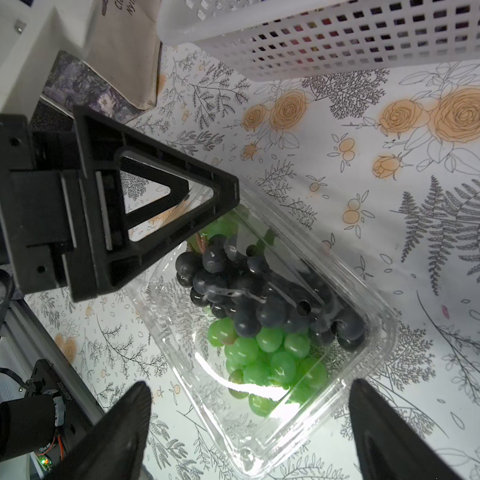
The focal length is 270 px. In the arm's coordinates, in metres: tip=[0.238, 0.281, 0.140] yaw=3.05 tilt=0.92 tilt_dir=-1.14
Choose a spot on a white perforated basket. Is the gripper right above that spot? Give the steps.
White perforated basket: pixel (324, 37)
Spot straight below the gripper: (342, 362)
Error right in the picture ≈ 0.023 m, after correcting for the viewing angle (in raw pixels, the point is left of the landing spot)
Error up in the picture ≈ 0.214 m
Picture right, in the arm's axes = (cos(yaw), sin(yaw)) = (cos(3.05), sin(3.05)) = (-0.996, 0.091)
Picture up, in the arm's axes = (-sin(yaw), cos(yaw)) = (-0.091, -0.996)
Move = error right × picture right + error up × picture up = 0.023 × (-0.996, 0.091) + 0.214 × (-0.091, -0.996) = (-0.042, -0.211) m
Goal = tip + move = (0.238, 0.281) + (-0.042, -0.211) = (0.196, 0.070) m
Distance to move = √((-0.042)² + (-0.211)²) = 0.215 m
Lined up (within 0.02 m)? 0.215 ≥ 0.02, so no
